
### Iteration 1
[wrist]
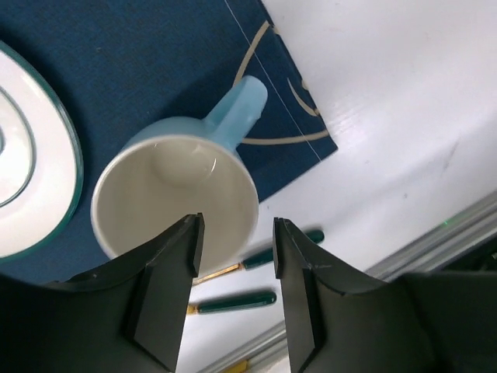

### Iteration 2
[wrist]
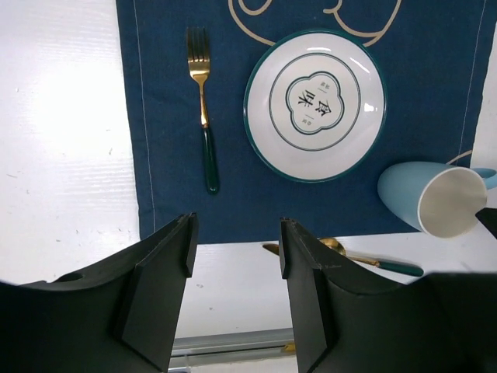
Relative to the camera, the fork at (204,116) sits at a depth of 36.3 centimeters.
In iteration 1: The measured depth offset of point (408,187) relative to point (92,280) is 22.8 centimeters.
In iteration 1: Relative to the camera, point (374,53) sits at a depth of 24.0 centimeters.
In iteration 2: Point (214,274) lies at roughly 42.1 centimeters from the camera.
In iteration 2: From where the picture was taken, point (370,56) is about 35.9 centimeters away.
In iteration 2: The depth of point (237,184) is 39.1 centimeters.
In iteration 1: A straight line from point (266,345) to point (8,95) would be 34.7 centimeters long.
